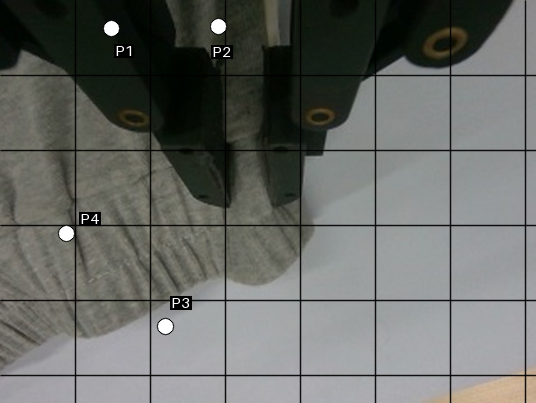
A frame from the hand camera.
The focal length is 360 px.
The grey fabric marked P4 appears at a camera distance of 13.5 centimetres.
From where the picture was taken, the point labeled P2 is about 8.4 centimetres away.
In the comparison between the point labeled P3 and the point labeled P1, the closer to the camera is the point labeled P1.
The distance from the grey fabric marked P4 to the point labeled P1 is 10.7 centimetres.
